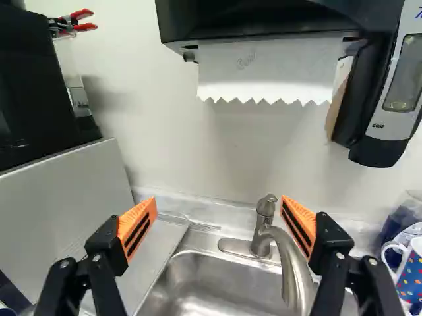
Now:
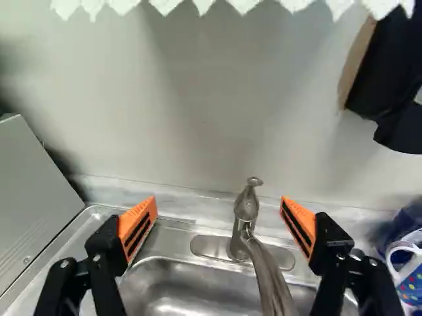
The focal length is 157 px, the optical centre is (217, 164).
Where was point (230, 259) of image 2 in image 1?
[251, 255]
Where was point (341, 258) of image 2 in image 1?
on the gripper
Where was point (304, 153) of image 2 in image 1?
[307, 171]
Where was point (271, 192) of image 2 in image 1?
hidden
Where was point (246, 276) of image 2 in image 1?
[265, 271]
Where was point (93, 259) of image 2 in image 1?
on the gripper
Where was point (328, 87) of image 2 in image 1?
[318, 128]
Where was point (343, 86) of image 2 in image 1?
[328, 127]
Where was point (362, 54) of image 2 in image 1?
[337, 109]
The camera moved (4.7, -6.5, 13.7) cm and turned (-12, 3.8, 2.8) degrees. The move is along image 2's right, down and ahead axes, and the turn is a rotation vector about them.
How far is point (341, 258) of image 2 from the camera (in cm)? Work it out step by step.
Same point in image 1: it moves with the camera, so can't triangulate
Depth ≈ 10.2 cm
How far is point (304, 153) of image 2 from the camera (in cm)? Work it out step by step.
Same point in image 1: (307, 171)
Lens distortion: small
With the camera's turn undone = (307, 171) rotated by (12, -3.8, -2.8) degrees = (294, 134)
Disparity in y = 134 - 153 = -19 px
Pixels from centre = 134 - 164 = -30 px
Depth = (focal length × move down - pixels from centre × move ahead) / disparity = (157 × (-6.5) - (-30) × 13.7) / (-19) = (-1020.5 - (-411)) / (-19) = -609.5 / (-19) = 32.1 cm
